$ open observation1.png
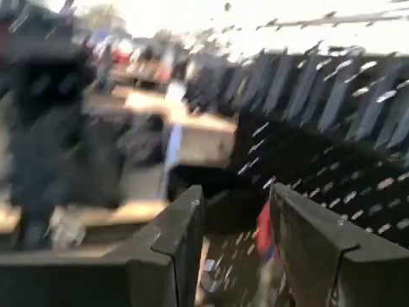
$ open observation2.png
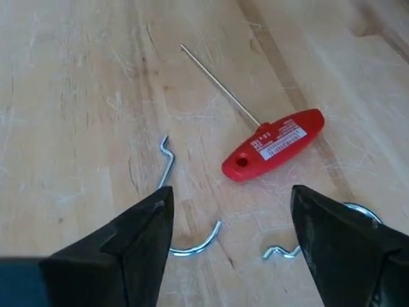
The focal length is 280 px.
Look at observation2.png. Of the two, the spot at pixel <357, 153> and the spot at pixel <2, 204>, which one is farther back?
The spot at pixel <357, 153>.
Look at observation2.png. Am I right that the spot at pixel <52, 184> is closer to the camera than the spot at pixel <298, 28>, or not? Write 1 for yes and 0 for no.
1
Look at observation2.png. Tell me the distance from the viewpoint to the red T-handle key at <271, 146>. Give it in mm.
Approx. 164 mm.
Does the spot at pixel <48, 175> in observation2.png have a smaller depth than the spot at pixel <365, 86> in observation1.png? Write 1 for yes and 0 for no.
1
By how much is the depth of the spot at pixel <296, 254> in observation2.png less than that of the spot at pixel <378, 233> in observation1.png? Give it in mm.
98 mm.
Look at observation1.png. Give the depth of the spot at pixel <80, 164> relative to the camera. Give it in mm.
Approx. 187 mm.
